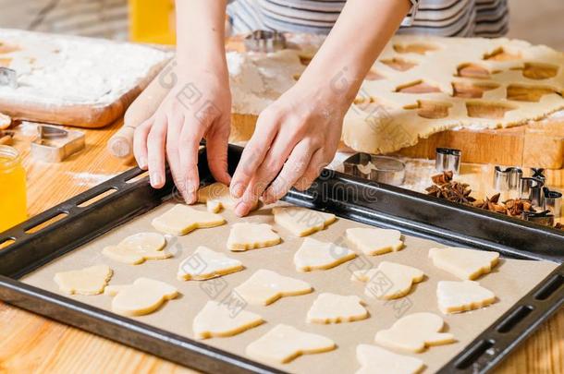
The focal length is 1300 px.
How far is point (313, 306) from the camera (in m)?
1.015
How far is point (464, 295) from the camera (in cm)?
102.4
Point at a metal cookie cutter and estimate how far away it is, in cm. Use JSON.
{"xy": [375, 168], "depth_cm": 126.1}
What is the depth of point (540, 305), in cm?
98.9
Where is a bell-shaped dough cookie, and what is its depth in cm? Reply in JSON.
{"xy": [288, 344], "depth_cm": 96.4}
